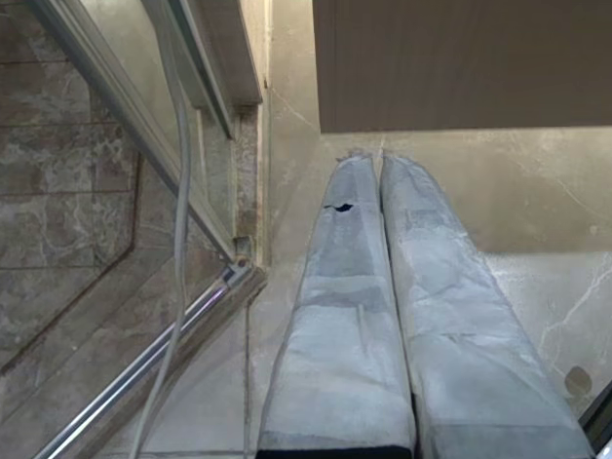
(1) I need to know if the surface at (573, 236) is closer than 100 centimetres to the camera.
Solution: yes
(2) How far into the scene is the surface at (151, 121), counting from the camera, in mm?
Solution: ~337 millimetres
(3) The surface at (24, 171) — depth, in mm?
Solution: ~663 millimetres
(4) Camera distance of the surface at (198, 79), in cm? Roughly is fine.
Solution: ~51 centimetres
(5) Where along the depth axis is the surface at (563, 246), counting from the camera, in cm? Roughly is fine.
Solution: ~64 centimetres
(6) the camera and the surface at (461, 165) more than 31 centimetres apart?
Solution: yes
